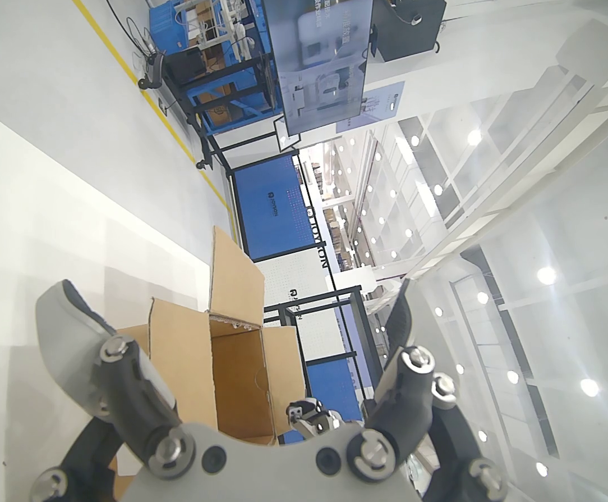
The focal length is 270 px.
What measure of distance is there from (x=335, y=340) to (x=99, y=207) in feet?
10.219

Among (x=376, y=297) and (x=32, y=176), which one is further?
(x=376, y=297)

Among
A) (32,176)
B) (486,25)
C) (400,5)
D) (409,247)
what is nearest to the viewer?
(32,176)

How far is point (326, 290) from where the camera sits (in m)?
3.326

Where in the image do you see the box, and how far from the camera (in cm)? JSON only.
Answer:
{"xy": [238, 384], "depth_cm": 55.6}

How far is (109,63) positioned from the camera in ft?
5.155

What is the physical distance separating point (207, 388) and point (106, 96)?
1.920 metres

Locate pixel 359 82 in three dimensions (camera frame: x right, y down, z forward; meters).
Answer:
(0.530, -1.606, 2.693)

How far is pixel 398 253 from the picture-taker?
6004 millimetres

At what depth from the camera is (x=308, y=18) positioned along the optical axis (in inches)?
80.91

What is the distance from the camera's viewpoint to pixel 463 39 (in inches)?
130.85

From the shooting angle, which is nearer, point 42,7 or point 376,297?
point 42,7

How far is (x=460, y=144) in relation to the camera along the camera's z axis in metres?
4.869

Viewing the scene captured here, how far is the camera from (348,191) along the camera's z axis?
19.529 ft

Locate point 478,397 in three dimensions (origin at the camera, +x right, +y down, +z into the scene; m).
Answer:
(3.305, 2.743, 5.078)

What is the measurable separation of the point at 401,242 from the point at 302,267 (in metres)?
3.197

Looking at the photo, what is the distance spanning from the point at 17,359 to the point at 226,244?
266 mm

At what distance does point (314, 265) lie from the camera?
136.36 inches
